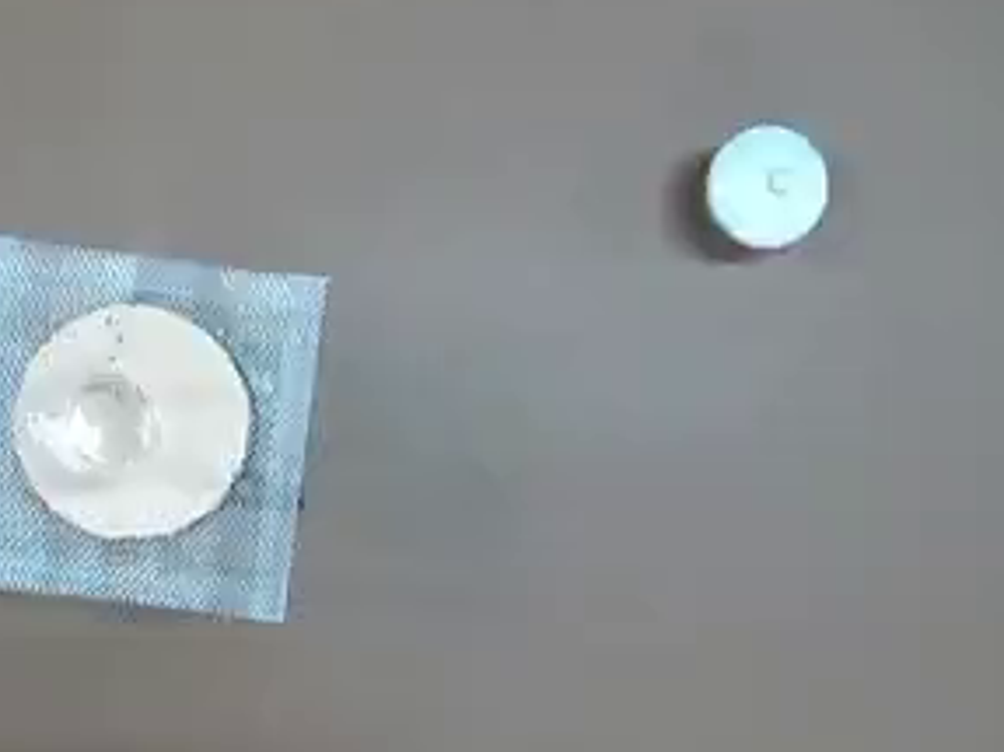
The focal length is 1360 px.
Where along the depth axis is the small white cap seen at (767, 176), counting from the camera? A rough figure will do. Reply in plain English.
=> The range from the camera to the small white cap seen at (767, 176) is 58 centimeters.
Looking at the picture, what's the actual width of the small white cap seen at (767, 176)? A rough figure will do. Reply in plain English.
=> A grasp on the small white cap seen at (767, 176) requires a jaw opening of about 5 centimeters.
